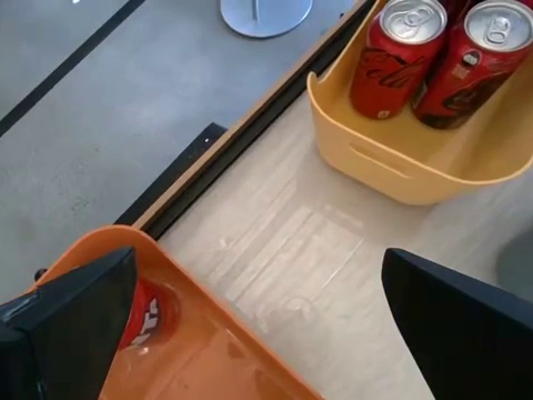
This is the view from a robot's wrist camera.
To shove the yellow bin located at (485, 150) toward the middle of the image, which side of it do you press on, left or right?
right
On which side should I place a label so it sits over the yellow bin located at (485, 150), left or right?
right
